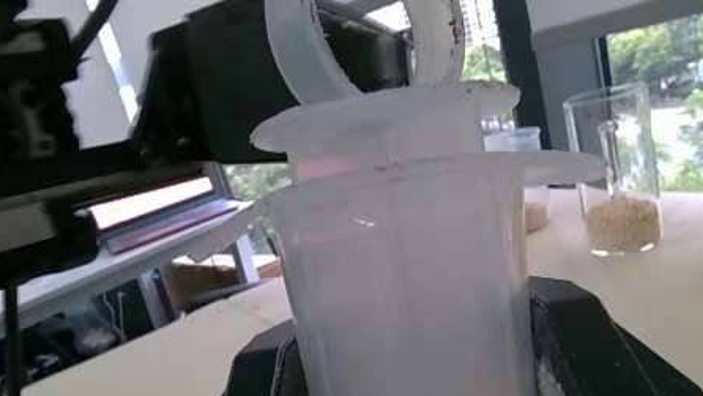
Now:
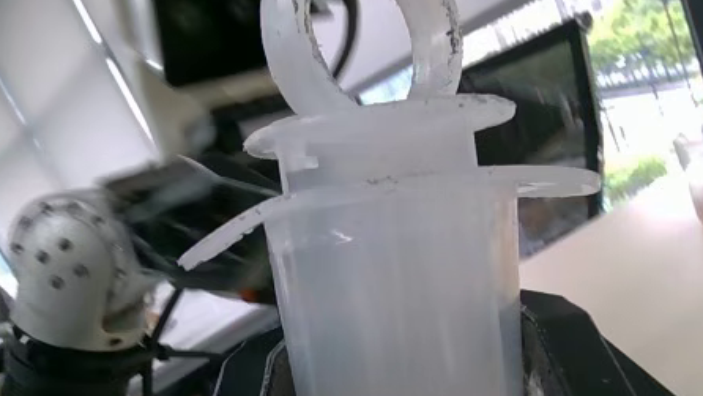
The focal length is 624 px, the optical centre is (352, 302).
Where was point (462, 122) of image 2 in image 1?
moved
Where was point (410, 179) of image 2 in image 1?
moved
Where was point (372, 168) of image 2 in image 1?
moved
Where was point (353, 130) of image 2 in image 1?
moved
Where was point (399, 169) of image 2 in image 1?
moved
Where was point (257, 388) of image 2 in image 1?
on the gripper
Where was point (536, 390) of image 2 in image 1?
on the gripper
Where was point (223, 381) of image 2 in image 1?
on the gripper
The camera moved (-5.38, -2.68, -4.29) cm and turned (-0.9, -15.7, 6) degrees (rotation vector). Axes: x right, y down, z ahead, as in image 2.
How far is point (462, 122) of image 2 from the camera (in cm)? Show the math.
Match in image 1: it moved, so can't triangulate
Depth by eye ≈ 7.6 cm
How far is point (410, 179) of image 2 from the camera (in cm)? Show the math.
Match in image 1: it moved, so can't triangulate
Depth by eye ≈ 7.3 cm
